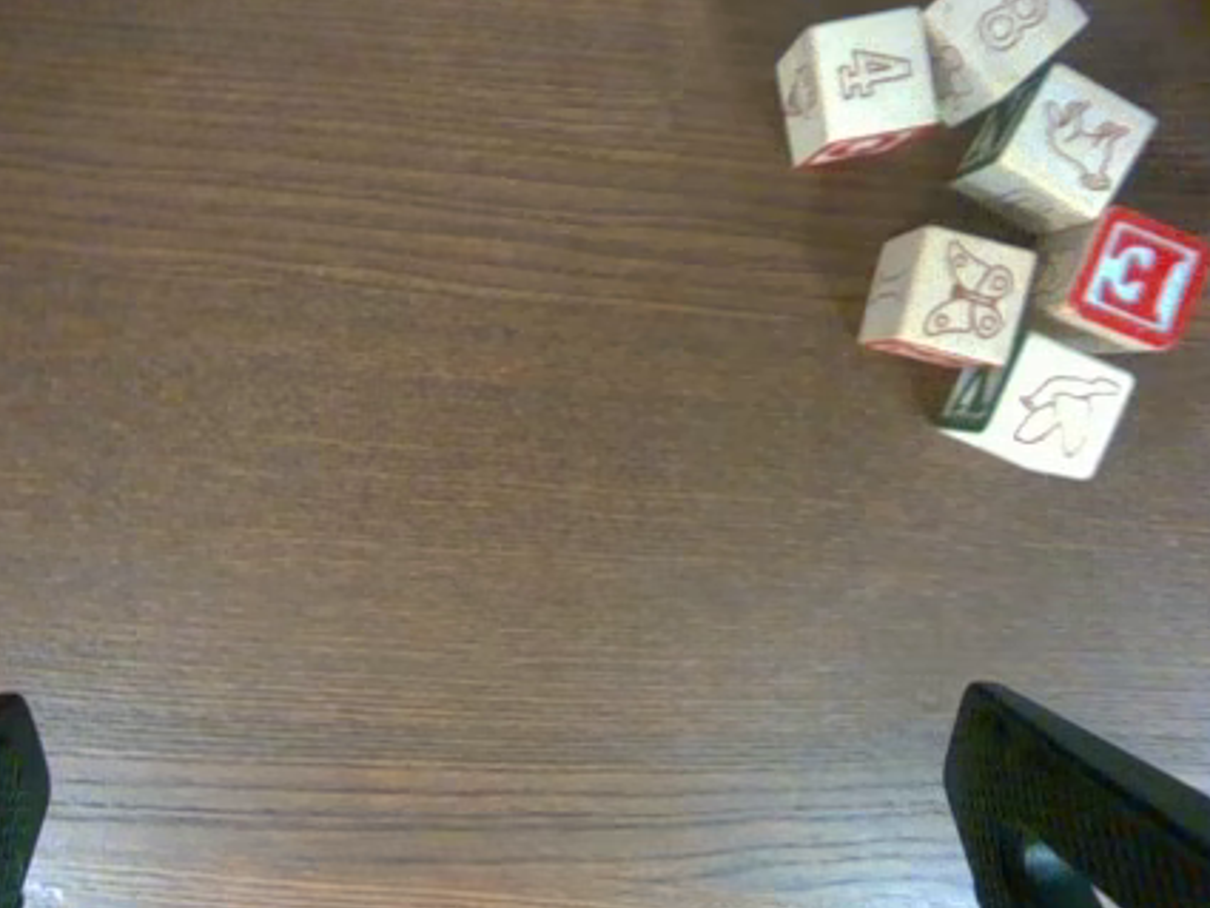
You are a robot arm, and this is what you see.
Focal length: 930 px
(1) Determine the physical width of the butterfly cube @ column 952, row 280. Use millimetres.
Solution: About 37 mm.
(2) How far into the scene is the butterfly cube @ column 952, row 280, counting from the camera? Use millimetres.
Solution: About 237 mm.
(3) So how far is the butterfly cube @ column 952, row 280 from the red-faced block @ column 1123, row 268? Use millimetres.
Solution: About 44 mm.
